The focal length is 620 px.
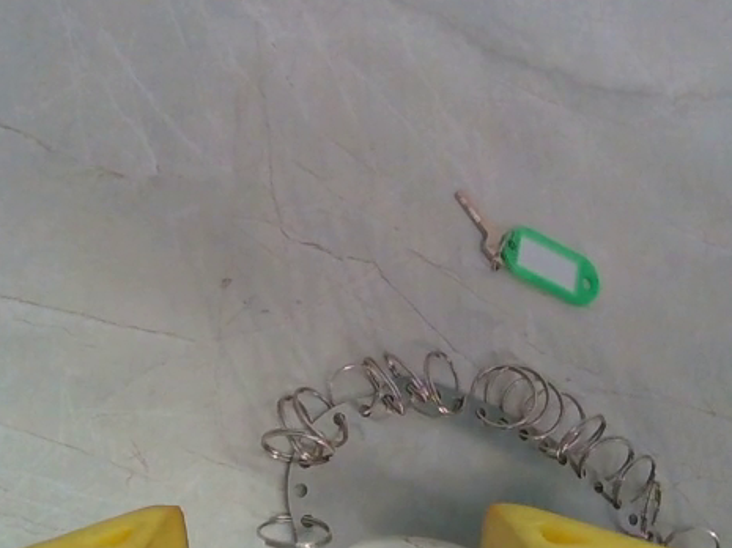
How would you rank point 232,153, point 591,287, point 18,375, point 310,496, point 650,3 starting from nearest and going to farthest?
point 18,375, point 310,496, point 232,153, point 591,287, point 650,3

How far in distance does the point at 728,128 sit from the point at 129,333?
1.006ft

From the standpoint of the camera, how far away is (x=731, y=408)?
277 millimetres

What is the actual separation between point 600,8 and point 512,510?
29.7 centimetres

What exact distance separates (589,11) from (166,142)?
0.718 feet

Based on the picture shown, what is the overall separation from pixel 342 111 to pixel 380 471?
0.442 feet

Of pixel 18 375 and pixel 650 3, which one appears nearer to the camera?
pixel 18 375

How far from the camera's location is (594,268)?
266 millimetres

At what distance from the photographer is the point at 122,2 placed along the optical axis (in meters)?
0.219

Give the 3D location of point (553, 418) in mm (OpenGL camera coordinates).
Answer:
(72, -56, -240)

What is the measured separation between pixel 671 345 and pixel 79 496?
0.241m

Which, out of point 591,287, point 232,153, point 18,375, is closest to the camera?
point 18,375

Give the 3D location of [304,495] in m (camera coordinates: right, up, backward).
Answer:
(-0.020, -0.072, -0.196)

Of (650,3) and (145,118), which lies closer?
(145,118)

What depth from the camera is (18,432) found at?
169 mm

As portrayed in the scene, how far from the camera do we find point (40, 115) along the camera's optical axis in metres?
0.197

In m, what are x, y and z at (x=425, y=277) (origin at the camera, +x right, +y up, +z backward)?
(0.022, -0.002, -0.235)

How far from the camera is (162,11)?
0.224m

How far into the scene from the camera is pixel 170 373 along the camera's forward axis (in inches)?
7.50

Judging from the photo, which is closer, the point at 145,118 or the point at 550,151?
the point at 145,118

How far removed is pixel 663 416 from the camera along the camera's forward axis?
10.27 inches

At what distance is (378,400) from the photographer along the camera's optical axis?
0.704 ft

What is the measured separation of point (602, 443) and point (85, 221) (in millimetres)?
208
